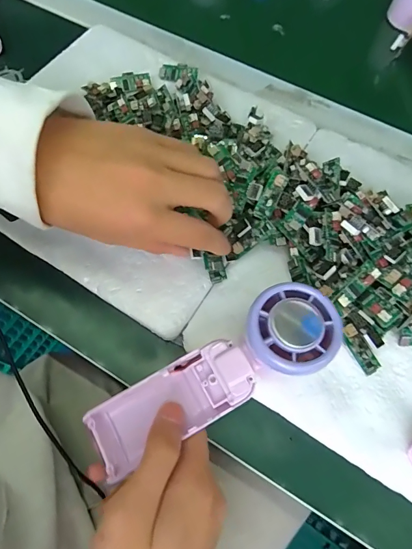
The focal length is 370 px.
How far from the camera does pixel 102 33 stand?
39.3 cm

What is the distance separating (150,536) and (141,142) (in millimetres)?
212

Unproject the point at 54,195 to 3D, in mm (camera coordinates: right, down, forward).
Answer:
(-87, -46, 209)

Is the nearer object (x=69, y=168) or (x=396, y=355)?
(x=69, y=168)

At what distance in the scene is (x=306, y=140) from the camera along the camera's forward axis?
351 millimetres

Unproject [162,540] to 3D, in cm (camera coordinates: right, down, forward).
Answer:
(-2.2, 13.3, 18.7)

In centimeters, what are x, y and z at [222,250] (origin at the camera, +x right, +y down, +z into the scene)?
(1.1, -1.8, 27.3)

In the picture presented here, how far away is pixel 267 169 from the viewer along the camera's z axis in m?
0.303

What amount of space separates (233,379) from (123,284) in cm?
11.4

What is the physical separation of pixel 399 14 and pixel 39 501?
60.3 centimetres

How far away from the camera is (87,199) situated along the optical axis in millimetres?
208

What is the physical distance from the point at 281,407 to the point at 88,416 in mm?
130

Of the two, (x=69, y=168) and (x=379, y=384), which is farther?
(x=379, y=384)

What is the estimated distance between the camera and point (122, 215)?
0.208 m

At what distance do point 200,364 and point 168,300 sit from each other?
0.061 metres

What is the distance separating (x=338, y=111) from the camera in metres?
0.374

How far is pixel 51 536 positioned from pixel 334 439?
22.2 cm

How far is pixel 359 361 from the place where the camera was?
26.8 cm

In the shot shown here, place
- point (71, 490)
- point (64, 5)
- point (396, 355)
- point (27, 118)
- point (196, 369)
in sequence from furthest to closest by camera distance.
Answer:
point (64, 5) → point (71, 490) → point (396, 355) → point (196, 369) → point (27, 118)

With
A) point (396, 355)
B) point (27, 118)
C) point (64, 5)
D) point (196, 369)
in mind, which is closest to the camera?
point (27, 118)

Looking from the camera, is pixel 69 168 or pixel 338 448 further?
pixel 338 448

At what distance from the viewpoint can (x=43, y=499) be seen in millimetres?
292

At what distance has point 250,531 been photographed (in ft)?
1.089
